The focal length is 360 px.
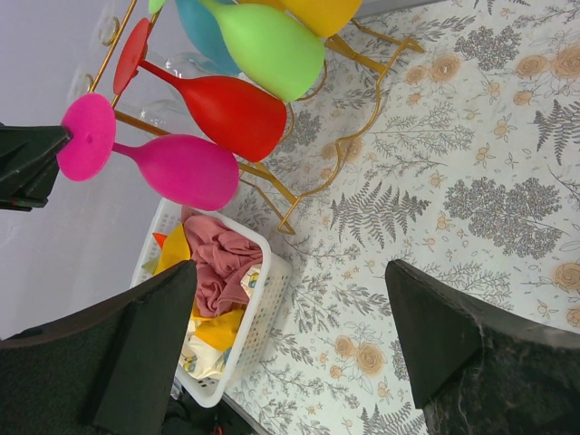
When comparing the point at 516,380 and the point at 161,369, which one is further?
the point at 161,369

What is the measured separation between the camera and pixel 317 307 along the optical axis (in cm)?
54.3

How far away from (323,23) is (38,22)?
20.62 inches

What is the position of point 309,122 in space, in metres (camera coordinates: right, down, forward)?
(0.029, -0.178, 0.638)

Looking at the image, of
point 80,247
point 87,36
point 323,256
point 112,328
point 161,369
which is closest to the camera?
point 112,328

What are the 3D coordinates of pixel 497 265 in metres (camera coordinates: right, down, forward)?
(0.231, 0.050, 0.398)

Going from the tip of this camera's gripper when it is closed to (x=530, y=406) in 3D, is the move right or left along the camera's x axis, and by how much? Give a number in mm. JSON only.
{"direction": "right", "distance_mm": 42}

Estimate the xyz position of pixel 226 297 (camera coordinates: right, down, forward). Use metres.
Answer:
(-0.094, 0.107, 0.498)

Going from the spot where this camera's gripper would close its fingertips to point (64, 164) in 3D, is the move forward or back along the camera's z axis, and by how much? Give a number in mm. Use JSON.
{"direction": "forward", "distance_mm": 155}

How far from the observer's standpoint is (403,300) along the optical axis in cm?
12.7

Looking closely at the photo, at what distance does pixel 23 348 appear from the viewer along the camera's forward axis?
0.057 m

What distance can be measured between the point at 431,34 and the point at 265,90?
28.2 cm

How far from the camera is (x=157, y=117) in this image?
478 mm

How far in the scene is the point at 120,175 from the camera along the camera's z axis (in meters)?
0.736

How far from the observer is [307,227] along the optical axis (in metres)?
0.590

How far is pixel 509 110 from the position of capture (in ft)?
1.391

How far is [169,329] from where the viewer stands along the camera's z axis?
117 millimetres

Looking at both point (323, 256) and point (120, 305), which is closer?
point (120, 305)

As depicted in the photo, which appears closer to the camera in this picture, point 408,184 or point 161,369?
point 161,369

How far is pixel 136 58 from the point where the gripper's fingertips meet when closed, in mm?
278

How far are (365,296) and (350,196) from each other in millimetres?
154

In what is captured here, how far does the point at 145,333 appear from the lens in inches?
3.86

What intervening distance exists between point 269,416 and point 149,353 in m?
0.533

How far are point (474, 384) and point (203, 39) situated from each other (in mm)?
486

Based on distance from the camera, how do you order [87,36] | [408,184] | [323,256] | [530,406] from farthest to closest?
[87,36]
[323,256]
[408,184]
[530,406]

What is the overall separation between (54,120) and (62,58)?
0.109 metres

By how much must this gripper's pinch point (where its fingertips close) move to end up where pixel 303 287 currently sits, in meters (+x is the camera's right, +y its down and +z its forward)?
(0.017, 0.087, 0.420)
